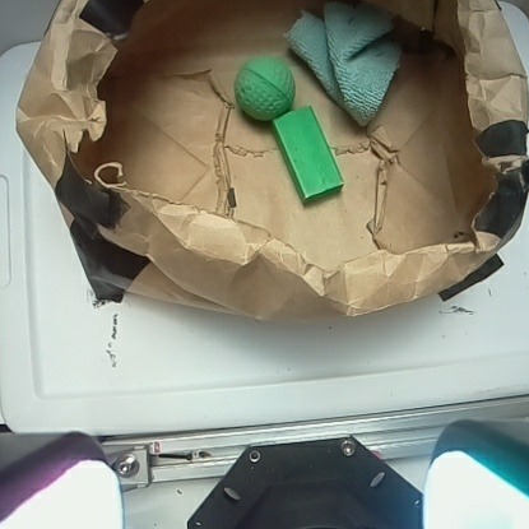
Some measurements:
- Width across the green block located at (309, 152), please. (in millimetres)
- Something like 34 mm.
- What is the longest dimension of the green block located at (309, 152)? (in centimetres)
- Somewhere around 6.8 cm.
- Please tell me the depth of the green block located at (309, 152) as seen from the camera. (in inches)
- That's 11.9 in.
